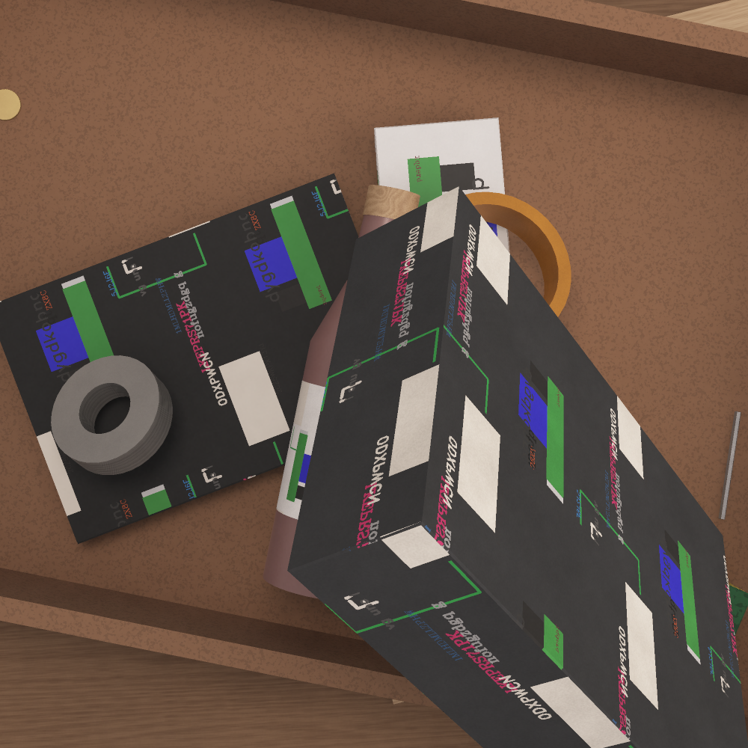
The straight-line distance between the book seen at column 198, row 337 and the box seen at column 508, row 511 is 320 mm.
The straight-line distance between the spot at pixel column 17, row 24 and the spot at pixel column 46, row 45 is 22 mm.
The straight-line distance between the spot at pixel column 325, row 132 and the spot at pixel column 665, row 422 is 273 mm.
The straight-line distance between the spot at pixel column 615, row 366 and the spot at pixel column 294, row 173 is 230 mm.
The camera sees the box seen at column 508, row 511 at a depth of 455 mm.
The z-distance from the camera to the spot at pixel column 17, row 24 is 743 mm.
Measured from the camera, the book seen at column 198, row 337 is 725 mm away.
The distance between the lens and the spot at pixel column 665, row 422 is 742 mm.
